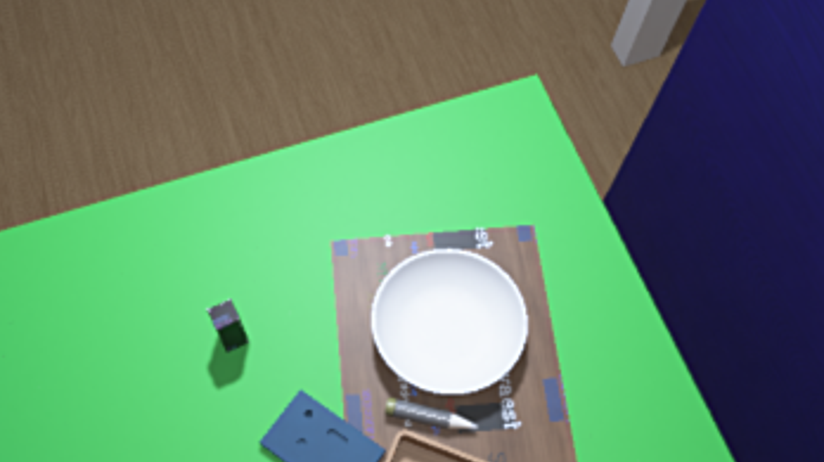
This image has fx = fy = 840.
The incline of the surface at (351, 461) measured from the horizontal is 0 degrees.
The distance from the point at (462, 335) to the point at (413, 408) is 10.2 centimeters.
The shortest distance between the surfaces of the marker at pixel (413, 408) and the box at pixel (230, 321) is 16.1 centimeters.
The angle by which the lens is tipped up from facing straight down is 27 degrees.
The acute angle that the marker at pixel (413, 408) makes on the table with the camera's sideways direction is 12 degrees.
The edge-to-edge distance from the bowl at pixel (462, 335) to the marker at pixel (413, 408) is 2.0 centimeters.
